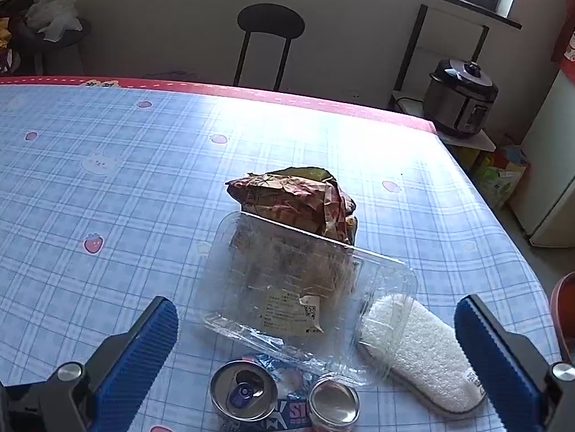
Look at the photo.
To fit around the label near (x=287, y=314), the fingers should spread 52 millimetres.
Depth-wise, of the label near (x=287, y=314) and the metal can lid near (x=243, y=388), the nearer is the metal can lid.
